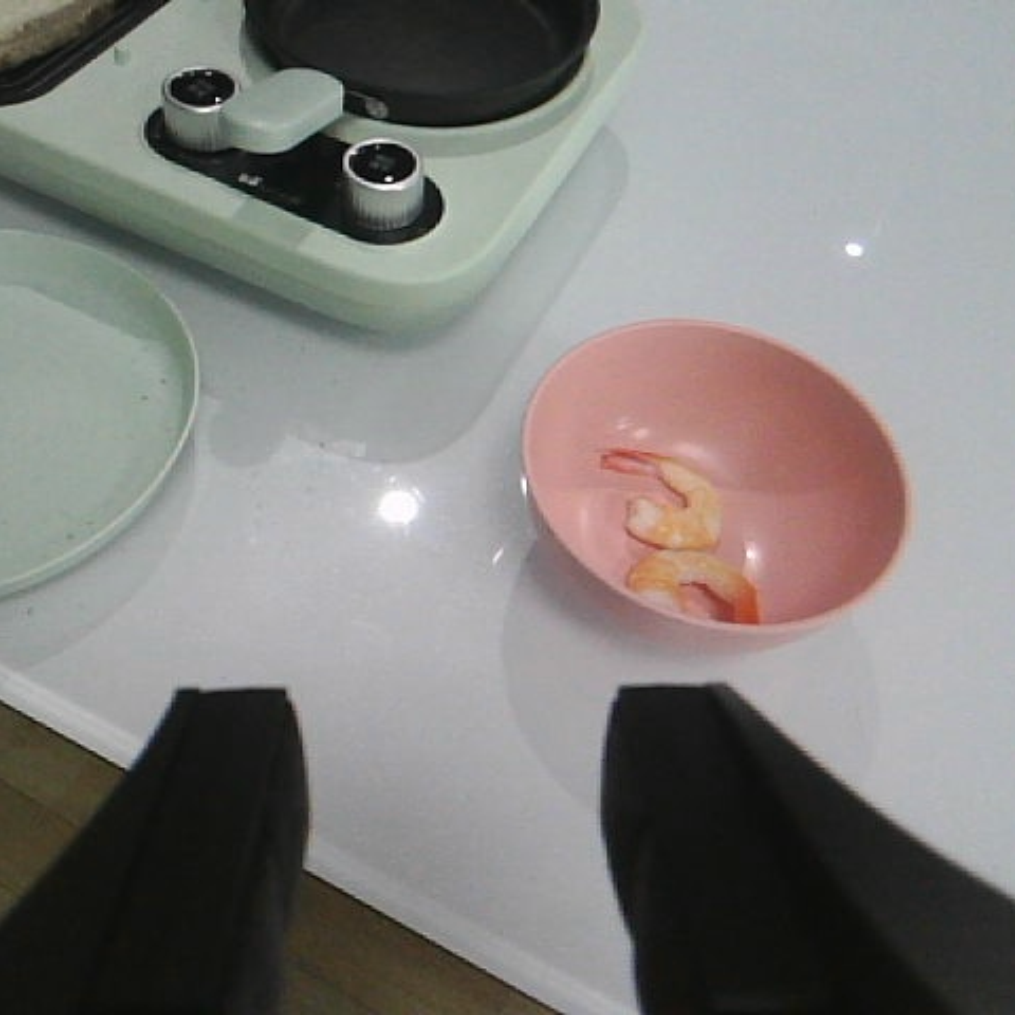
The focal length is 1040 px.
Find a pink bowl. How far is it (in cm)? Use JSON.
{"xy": [800, 459], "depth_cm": 40.0}
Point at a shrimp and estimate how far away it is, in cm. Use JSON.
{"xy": [658, 576], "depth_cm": 38.1}
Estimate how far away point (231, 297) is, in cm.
46.8
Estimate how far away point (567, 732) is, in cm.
36.4
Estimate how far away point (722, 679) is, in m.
0.379
